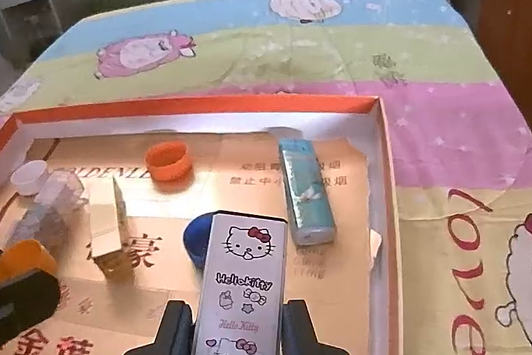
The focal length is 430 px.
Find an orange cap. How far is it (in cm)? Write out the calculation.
Pixel: (169, 162)
Edge pixels: (147, 169), (188, 154)
Apparent size = √((188 - 147)² + (169 - 154)²) = 44 px
Real size ≈ 3.0 cm
Distance from the camera = focal length × real size / apparent size = 430 × 3.0 / 44 = 29.3 cm
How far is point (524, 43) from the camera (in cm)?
63.5
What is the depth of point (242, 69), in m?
0.374
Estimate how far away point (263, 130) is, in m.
0.293
